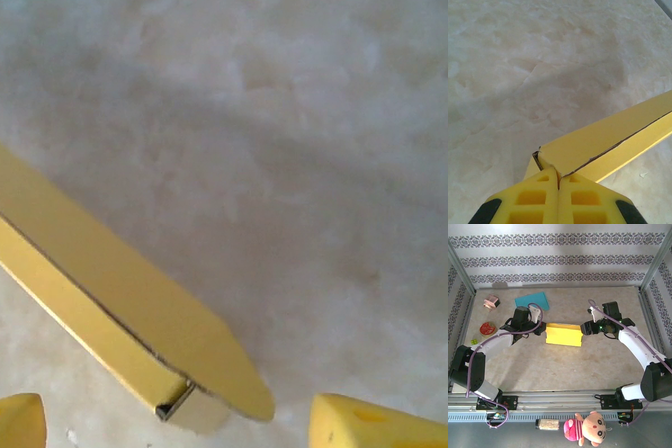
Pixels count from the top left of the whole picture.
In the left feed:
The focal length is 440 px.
* **the box at (40,243) left-right offset:** 4.1 centimeters left.
* **up/down move to align with the box at (40,243) (tool frame):** 1.6 centimeters up.
* **TCP to the box at (40,243) along tool axis:** 5.3 centimeters.
